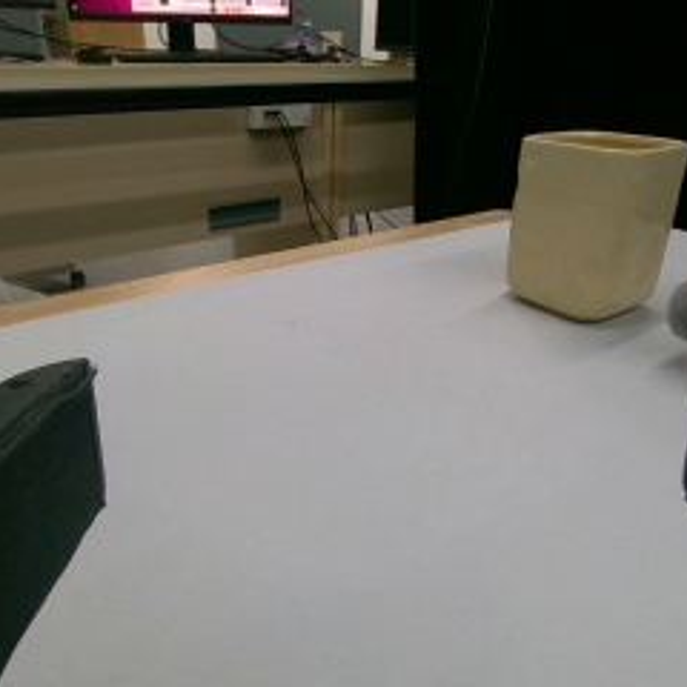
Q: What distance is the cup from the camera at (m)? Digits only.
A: 0.364
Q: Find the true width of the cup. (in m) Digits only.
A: 0.097
